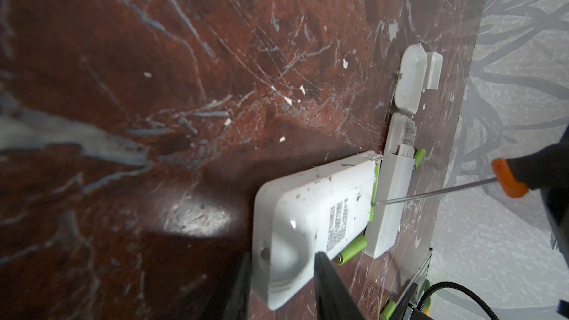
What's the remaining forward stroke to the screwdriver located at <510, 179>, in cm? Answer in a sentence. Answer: Along the gripper's pointing direction, the screwdriver located at <510, 179> lies ahead of the fingertips by 2.2 centimetres.
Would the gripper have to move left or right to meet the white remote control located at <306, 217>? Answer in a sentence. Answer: To bring the tool in line with the white remote control located at <306, 217>, nudge it right.
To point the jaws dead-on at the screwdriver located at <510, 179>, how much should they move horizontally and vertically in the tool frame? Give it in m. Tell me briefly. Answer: Go 0.113 metres right and 0.027 metres up.
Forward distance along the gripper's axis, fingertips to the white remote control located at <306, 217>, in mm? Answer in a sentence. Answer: Projected onto the approach axis, the distance from the fingertips to the white remote control located at <306, 217> comes to 6 millimetres.
